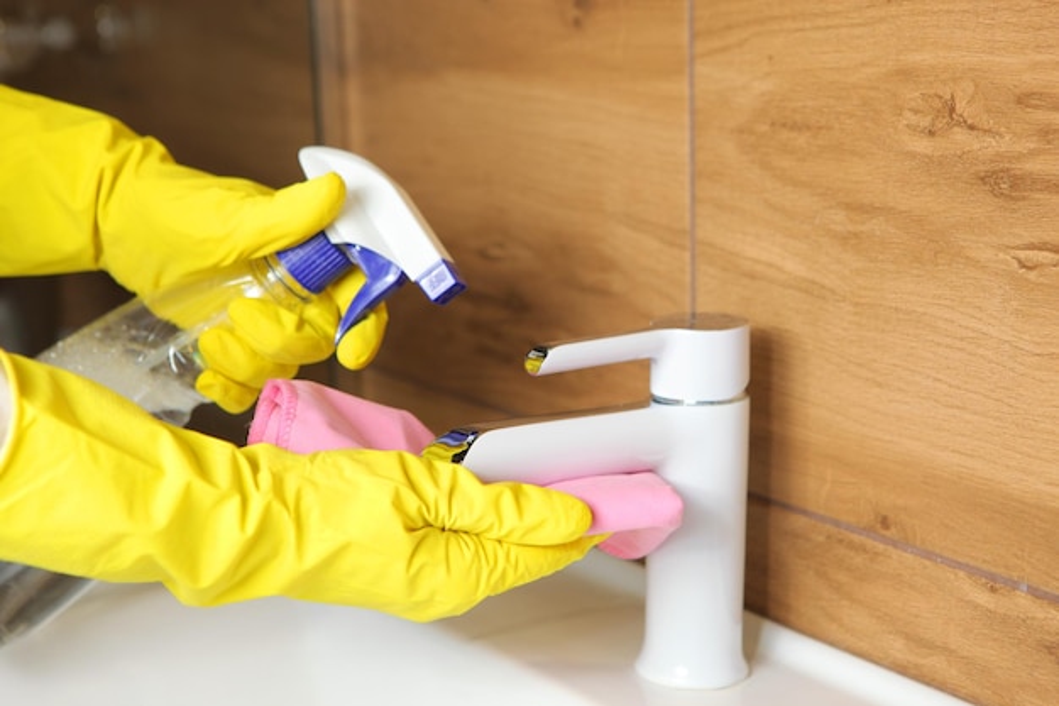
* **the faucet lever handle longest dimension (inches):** 4
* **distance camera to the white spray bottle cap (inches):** 39
